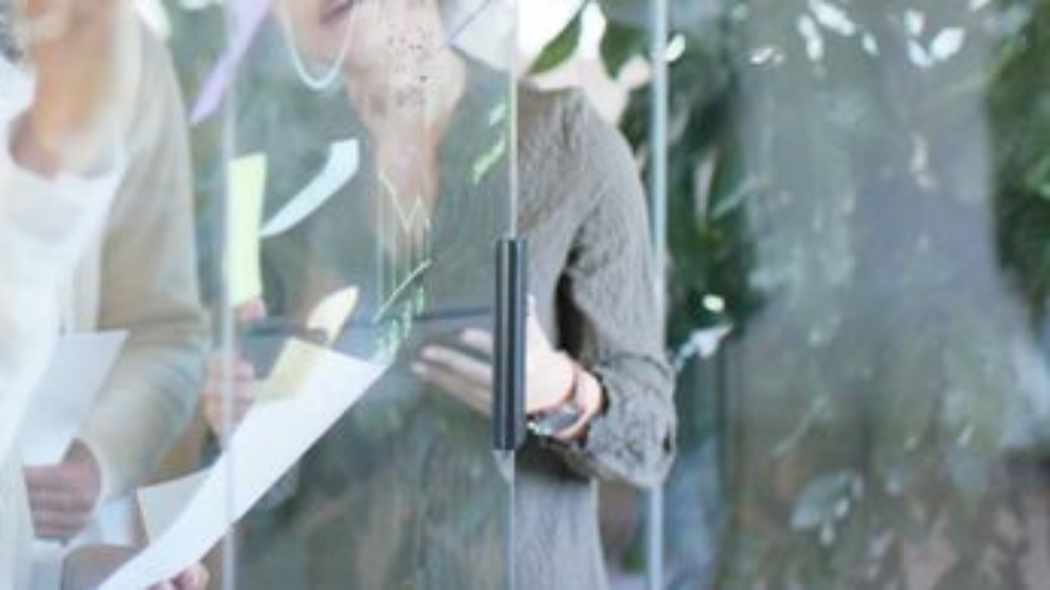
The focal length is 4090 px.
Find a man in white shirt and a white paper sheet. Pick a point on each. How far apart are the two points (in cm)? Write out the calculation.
Man in white shirt: at (159, 165), depth ≈ 379.2 cm
White paper sheet: at (68, 393), depth ≈ 370.2 cm
Offset in the image plane ≈ 22.2 cm
Depth offset = 379.2 - 370.2 = 9.0 cm
Straight-line distance = sqrt(offset in the image plane^2 + depth offset^2) = sqrt(22.2^2 + 9.0^2) = 24.0 cm
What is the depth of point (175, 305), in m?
3.86
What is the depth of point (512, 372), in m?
4.89
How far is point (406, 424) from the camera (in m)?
4.65
